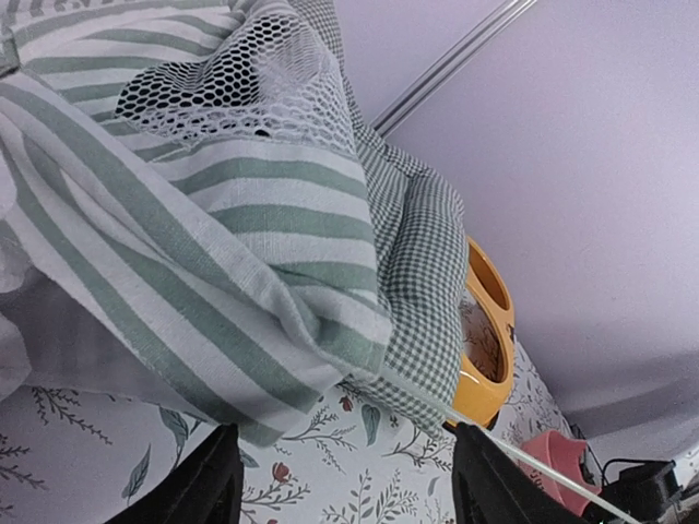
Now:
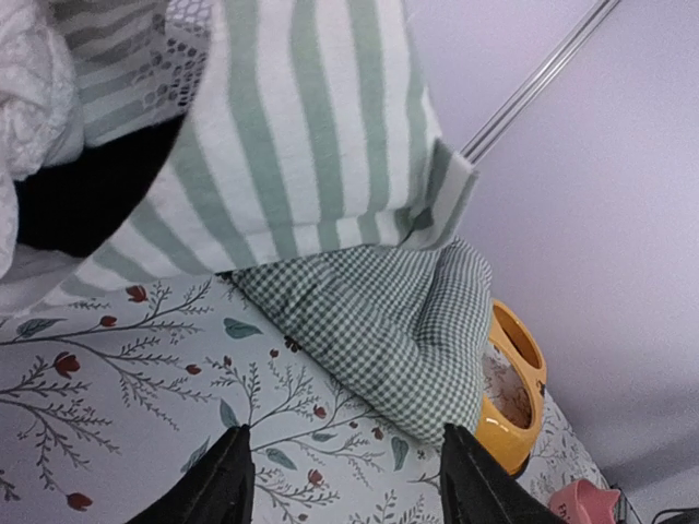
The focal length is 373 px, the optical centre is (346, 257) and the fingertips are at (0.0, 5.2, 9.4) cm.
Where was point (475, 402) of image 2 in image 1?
[455, 365]
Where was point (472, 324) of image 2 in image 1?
[449, 272]
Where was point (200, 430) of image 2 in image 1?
[137, 442]
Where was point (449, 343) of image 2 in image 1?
[425, 296]
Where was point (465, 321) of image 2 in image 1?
[442, 268]
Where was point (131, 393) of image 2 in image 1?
[48, 405]
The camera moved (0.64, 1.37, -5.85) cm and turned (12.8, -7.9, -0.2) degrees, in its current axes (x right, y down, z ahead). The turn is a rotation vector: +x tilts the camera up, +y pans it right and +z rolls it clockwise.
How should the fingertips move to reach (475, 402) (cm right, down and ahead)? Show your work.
Same point in image 1: (455, 365)
Lens distortion: too large to triangulate
Depth by eye ≈ 27.7 cm
Right of the camera ≈ 10.6 cm
Down from the camera ≈ 11.9 cm
From the fingertips = (right, down, depth) − fingertips = (10.6, 11.9, 27.7) − (0.0, 5.2, 9.4) = (10.6, 6.7, 18.3) cm
Between the fingers? no
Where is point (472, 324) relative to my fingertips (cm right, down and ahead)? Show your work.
Same point in image 1: (449, 272)
Lens distortion: too large to triangulate
Depth by eye ≈ 33.4 cm
Right of the camera ≈ 11.9 cm
Down from the camera ≈ 6.4 cm
From the fingertips = (right, down, depth) − fingertips = (11.9, 6.4, 33.4) − (0.0, 5.2, 9.4) = (11.9, 1.2, 24.0) cm
Between the fingers? no
